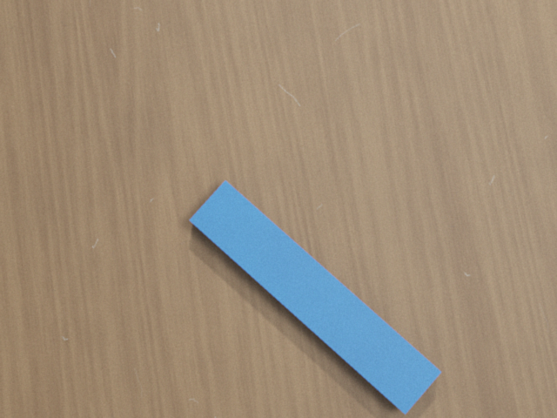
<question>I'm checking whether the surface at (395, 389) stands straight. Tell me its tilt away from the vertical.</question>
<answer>90°</answer>
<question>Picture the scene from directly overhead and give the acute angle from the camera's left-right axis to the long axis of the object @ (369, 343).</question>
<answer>42°</answer>
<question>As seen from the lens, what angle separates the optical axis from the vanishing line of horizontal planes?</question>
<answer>83°</answer>
